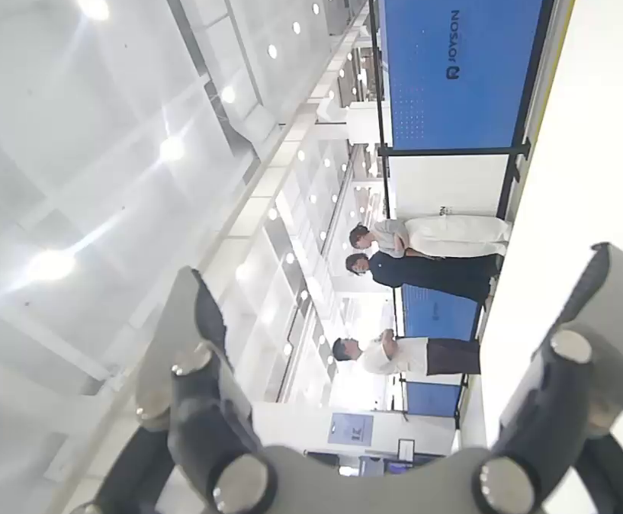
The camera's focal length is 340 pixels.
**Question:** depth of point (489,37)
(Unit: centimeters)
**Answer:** I'd say 112.2cm.

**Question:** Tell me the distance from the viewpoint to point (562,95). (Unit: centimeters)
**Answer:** It's roughly 31.7cm from the lens.

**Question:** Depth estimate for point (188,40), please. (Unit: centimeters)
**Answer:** Close to 357.9cm.

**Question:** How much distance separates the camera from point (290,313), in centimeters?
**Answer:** That's 527.0cm.

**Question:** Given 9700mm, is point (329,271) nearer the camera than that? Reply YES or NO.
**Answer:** YES

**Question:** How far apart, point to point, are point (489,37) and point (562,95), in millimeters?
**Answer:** The distance is about 1105mm.

